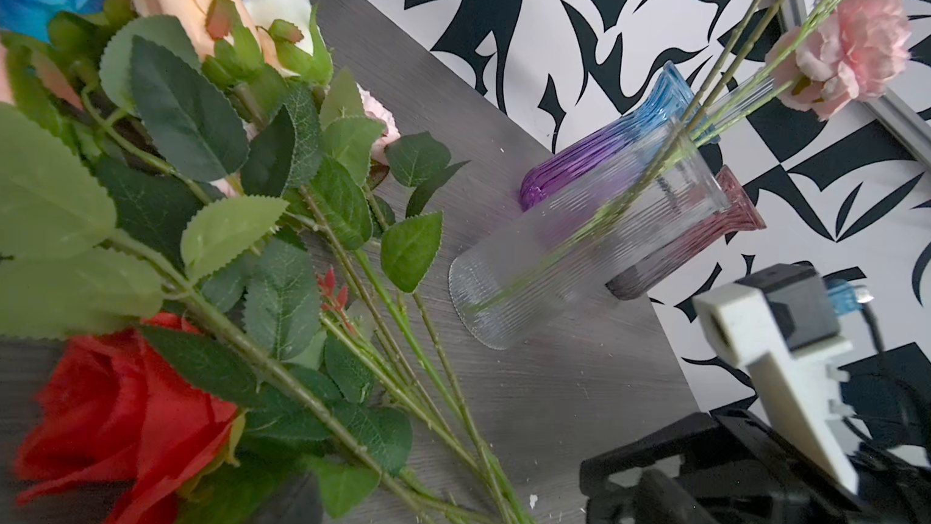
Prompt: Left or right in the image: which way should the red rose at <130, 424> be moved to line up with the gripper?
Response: right

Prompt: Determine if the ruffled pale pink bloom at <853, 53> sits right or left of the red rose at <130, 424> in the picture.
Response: right

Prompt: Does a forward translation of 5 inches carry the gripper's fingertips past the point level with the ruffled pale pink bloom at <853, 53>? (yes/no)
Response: no

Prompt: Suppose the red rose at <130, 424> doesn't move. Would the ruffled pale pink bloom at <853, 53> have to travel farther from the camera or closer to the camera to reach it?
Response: closer

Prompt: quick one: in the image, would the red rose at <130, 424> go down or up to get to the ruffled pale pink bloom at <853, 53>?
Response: up

